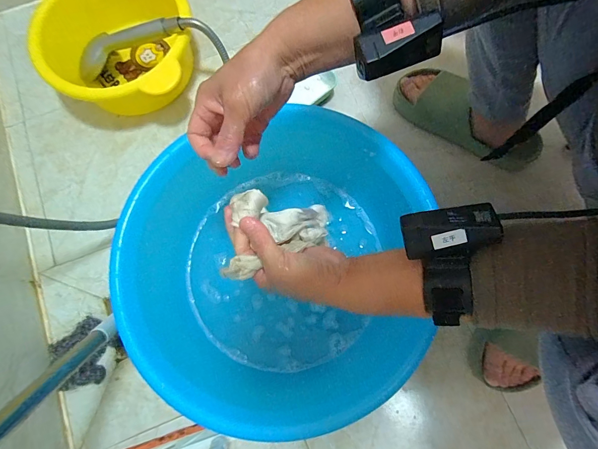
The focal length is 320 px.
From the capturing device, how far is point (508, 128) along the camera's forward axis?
51.4cm

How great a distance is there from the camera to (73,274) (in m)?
0.563

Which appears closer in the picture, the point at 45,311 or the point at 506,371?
the point at 506,371

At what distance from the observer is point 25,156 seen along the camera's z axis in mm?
630

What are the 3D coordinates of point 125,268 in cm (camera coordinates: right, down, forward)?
(-22.2, 5.7, 42.0)

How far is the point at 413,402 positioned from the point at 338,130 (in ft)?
1.380

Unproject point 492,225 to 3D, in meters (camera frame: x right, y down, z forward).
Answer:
(0.141, 0.001, 0.231)

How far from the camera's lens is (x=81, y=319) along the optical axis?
0.534 m

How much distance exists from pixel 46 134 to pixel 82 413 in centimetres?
50.6

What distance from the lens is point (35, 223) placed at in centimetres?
41.6

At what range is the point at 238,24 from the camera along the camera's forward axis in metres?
0.700

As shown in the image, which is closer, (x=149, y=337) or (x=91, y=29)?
(x=149, y=337)

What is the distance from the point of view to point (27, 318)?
518 millimetres

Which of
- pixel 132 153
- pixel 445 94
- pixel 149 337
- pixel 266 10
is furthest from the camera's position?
pixel 266 10

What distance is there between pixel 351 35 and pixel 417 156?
0.363 m

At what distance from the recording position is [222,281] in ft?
1.714

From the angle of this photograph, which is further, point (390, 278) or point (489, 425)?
point (489, 425)

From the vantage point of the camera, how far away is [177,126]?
2.079 ft

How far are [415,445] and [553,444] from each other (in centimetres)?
19.6

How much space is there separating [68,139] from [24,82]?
17.8 cm

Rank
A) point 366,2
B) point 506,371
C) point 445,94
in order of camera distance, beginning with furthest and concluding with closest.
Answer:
point 445,94, point 506,371, point 366,2

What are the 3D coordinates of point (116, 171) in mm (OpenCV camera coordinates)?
(-337, -97, 616)

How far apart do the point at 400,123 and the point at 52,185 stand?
2.149 feet
